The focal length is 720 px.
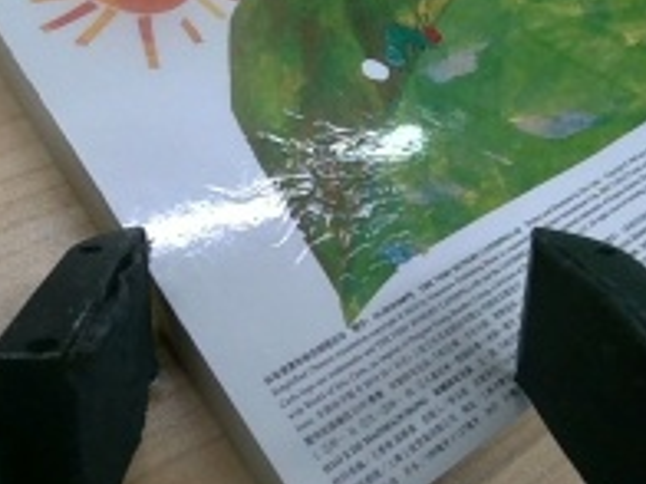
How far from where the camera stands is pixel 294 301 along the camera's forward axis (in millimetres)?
114

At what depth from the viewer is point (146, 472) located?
0.099 metres

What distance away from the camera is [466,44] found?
154 millimetres

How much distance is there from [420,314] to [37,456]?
0.213 ft

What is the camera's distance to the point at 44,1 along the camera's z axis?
0.418 feet

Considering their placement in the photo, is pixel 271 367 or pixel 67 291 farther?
pixel 271 367

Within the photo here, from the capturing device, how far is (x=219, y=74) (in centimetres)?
13.2

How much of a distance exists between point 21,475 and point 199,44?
0.092 m

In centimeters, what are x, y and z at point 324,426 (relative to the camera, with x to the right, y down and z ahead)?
(0.0, 2.7, 10.5)

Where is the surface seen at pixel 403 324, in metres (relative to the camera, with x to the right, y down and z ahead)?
(0.013, 0.013, 0.118)

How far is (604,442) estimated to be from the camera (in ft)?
0.263

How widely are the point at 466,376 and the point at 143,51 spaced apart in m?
0.080

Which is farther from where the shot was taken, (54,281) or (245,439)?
(245,439)

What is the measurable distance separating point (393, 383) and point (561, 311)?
3.2 centimetres

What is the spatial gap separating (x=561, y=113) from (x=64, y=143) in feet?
0.328

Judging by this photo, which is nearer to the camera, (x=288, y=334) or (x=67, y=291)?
(x=67, y=291)

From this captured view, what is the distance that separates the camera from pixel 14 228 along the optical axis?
0.112m

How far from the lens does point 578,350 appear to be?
0.086 m

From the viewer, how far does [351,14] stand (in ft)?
0.487

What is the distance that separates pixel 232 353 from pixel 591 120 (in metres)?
0.094

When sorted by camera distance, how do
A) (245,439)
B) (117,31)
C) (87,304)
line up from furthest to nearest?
(117,31)
(245,439)
(87,304)

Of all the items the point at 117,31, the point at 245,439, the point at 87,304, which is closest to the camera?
the point at 87,304

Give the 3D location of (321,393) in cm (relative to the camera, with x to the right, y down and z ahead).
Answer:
(0.0, 2.3, 10.8)
